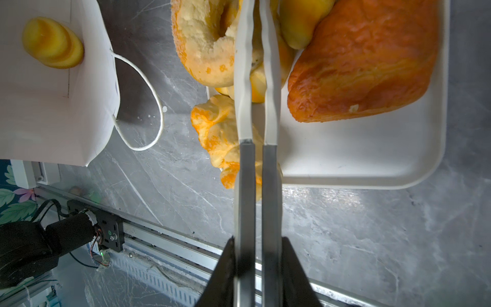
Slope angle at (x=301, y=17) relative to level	27°
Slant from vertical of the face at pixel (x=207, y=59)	79°
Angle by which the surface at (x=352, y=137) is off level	1°
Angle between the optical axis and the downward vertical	28°
